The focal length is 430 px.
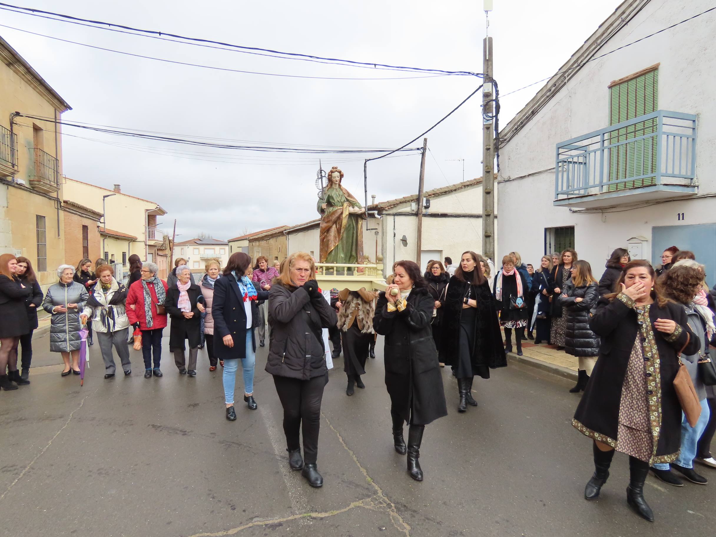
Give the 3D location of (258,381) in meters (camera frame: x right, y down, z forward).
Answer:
(-1.38, 1.57, 5.92)

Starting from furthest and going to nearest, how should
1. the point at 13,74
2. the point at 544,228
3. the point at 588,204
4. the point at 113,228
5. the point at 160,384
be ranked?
the point at 113,228, the point at 13,74, the point at 544,228, the point at 588,204, the point at 160,384

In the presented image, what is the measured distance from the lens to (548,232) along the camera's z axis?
35.2 feet

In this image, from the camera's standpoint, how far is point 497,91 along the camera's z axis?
28.8ft

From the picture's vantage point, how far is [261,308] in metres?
8.38

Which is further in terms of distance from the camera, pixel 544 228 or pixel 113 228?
pixel 113 228

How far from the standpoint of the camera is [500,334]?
4.86 metres

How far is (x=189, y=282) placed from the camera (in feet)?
20.8

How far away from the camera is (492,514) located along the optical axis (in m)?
2.77

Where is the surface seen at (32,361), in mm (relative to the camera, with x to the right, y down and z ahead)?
(-5439, 1561, 7156)

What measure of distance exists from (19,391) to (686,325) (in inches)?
278

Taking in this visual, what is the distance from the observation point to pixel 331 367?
235 inches

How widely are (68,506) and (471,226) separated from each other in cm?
1857

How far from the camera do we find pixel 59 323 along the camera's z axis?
592cm

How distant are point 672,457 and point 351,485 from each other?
207cm

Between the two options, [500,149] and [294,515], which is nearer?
[294,515]

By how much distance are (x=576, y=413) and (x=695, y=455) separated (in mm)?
1243

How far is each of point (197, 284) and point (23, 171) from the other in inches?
490

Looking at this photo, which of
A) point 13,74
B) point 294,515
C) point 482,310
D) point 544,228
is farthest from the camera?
point 13,74

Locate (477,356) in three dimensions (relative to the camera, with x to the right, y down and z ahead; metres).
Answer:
(1.32, 0.97, 4.71)

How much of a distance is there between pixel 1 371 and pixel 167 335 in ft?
14.6

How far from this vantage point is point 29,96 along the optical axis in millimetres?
14812

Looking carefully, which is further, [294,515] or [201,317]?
[201,317]
